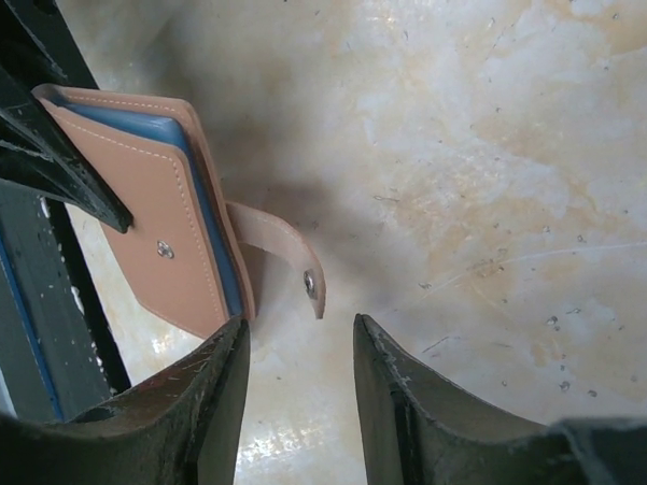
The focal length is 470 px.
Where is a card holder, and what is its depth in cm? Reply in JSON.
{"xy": [137, 134], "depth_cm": 14.9}
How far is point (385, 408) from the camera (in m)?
0.082
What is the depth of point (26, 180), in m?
0.194
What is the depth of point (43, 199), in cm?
29.4
